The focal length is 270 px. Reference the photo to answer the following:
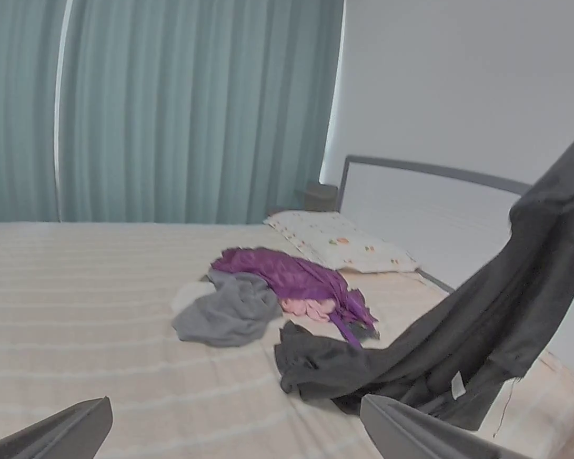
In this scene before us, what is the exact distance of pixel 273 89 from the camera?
1657 mm

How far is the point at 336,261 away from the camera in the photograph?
0.958m

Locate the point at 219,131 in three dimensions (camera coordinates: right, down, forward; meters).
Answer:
(-0.388, -0.594, 1.571)

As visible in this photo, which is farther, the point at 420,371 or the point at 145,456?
the point at 420,371

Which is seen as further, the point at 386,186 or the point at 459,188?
the point at 386,186

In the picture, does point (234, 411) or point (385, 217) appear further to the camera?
point (385, 217)

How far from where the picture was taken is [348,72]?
1672mm

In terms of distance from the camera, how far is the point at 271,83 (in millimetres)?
1637

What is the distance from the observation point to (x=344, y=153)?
170.3 centimetres

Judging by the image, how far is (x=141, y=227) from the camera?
3.839 ft

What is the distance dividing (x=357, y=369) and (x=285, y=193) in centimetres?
164.0

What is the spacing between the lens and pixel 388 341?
0.599 meters

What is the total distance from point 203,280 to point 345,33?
1882 millimetres

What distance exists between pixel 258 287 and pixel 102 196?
4.409 feet

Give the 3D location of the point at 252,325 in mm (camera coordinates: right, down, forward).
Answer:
(-64, 187, 510)

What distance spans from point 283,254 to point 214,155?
1.116 metres

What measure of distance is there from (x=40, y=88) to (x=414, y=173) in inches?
77.99

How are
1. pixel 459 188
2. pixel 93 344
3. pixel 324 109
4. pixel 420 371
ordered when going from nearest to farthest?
1. pixel 420 371
2. pixel 93 344
3. pixel 459 188
4. pixel 324 109

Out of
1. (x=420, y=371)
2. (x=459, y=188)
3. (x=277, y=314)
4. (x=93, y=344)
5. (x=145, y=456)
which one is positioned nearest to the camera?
(x=145, y=456)

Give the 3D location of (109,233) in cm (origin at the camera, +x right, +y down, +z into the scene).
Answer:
(-76.2, -0.4, 102.3)

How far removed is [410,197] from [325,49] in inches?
47.70

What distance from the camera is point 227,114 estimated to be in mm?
1577

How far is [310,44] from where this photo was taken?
1660 mm
